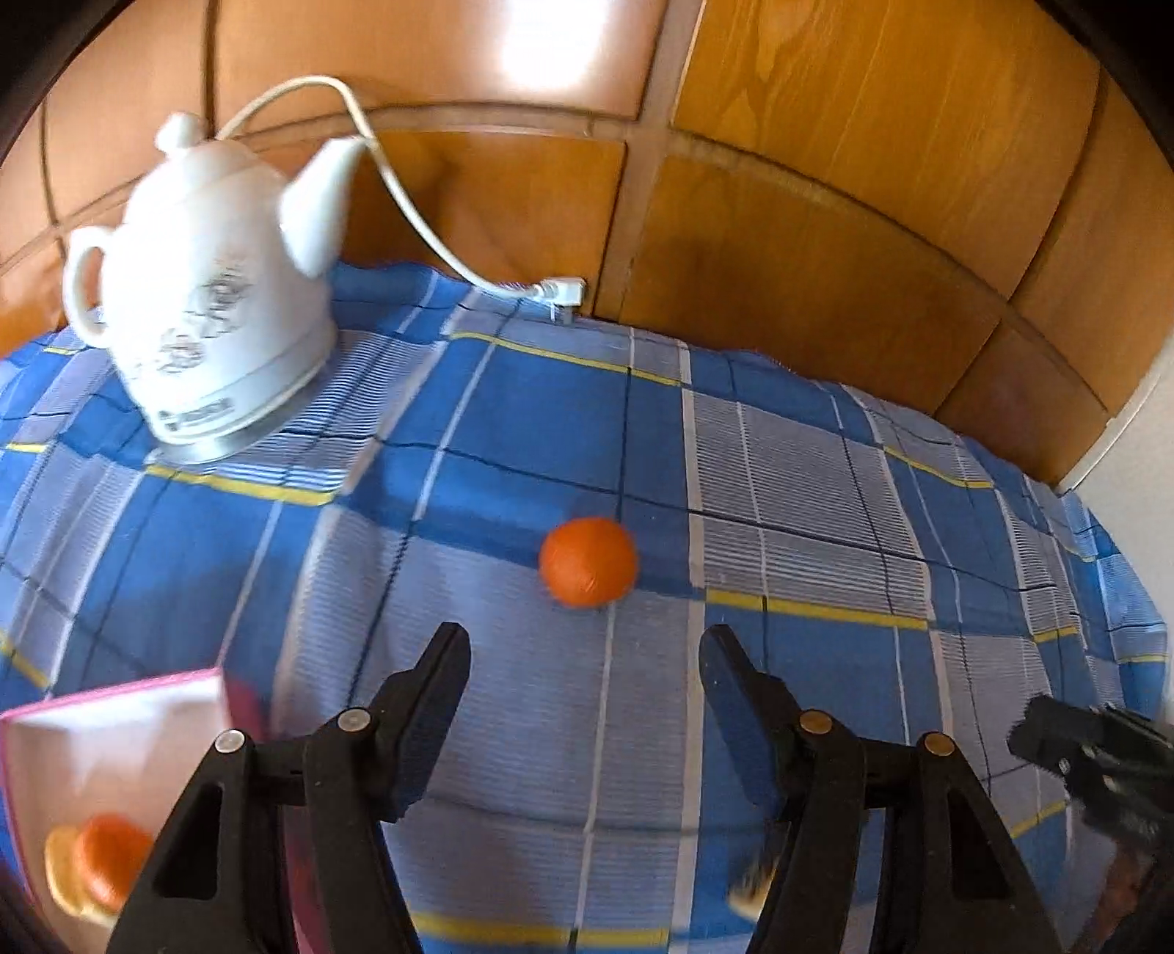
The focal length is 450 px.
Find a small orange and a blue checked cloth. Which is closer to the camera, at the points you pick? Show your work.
Small orange: at (588, 561), depth: about 16.9 cm
Blue checked cloth: at (919, 588), depth: about 23.2 cm
Depths: 16.9 < 23.2
Closer: small orange
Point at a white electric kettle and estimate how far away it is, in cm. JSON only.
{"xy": [246, 276], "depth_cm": 14.9}
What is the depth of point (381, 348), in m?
0.272
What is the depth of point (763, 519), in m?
0.239
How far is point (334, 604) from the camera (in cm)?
15.6
